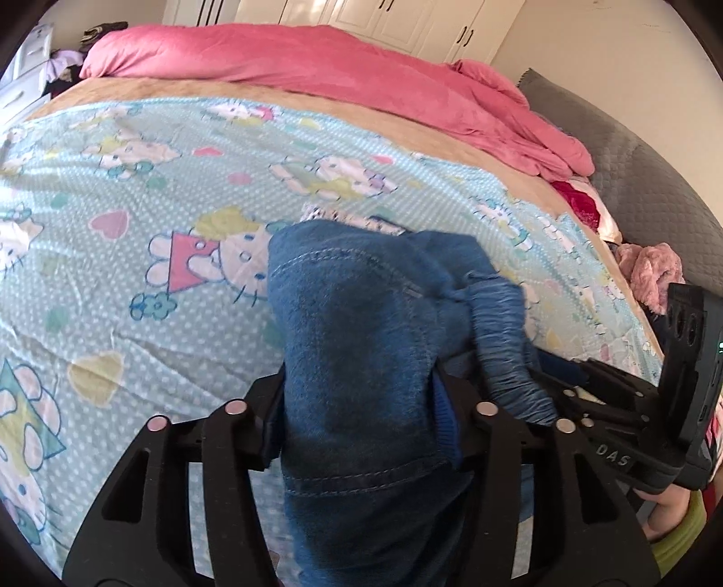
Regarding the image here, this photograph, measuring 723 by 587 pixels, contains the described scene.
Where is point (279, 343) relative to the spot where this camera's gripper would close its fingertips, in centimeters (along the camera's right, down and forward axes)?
(-4.4, -0.5, 1.2)

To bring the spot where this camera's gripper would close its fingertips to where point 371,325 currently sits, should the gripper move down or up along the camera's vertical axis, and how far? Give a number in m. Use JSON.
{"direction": "up", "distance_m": 0.020}

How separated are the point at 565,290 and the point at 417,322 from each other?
32.5cm

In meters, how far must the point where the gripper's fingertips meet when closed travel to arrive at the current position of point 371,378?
0.04

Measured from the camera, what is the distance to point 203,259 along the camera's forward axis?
15.6cm

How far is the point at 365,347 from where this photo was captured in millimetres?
102

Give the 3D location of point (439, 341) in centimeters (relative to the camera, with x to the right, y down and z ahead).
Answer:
(3.5, 2.4, 11.9)

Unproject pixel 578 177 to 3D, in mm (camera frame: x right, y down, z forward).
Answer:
(1016, -517, 930)

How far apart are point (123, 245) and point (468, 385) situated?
0.21 m

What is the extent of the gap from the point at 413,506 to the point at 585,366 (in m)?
0.17

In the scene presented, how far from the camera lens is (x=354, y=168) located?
0.953 ft

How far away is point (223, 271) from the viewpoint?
157mm

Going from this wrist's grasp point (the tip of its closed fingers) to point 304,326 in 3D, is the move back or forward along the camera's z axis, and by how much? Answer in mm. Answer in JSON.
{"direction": "back", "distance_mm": 30}

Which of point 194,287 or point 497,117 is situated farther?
point 497,117

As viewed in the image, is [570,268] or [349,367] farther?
[570,268]

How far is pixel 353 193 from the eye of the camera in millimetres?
258

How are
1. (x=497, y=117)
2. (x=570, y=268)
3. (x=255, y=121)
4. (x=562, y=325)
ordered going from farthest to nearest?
(x=497, y=117)
(x=570, y=268)
(x=255, y=121)
(x=562, y=325)

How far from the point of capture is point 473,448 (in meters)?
0.06

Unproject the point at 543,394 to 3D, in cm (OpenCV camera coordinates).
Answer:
(9.0, 5.2, 10.8)

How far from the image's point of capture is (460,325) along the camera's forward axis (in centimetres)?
13.3

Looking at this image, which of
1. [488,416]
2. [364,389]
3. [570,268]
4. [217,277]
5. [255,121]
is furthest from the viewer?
[570,268]

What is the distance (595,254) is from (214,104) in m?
0.81

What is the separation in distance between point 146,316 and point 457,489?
17.2 centimetres

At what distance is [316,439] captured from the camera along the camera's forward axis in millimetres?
79

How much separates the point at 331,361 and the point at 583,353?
1.004 ft

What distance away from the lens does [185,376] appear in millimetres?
111

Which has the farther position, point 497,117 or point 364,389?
point 497,117
